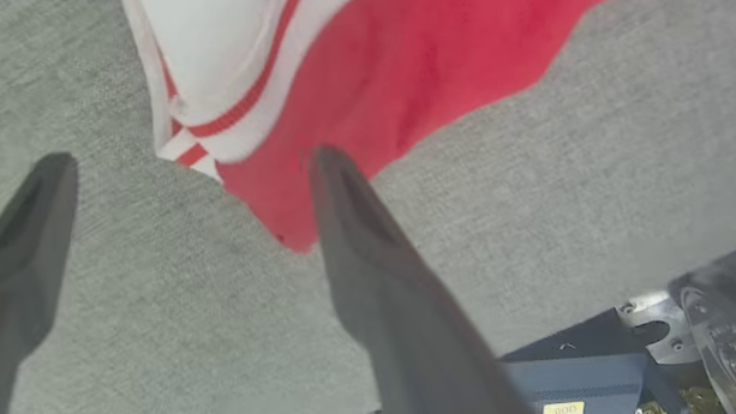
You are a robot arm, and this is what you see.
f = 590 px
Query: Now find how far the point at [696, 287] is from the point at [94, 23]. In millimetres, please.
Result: roughly 441 millimetres
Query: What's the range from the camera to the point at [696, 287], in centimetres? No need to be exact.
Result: roughly 45 centimetres
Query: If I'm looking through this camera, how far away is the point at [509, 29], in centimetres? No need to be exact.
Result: roughly 14 centimetres
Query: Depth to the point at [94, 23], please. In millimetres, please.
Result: roughly 119 millimetres
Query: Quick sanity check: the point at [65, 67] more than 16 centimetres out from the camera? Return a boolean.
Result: false
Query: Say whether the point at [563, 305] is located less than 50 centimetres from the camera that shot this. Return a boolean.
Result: true
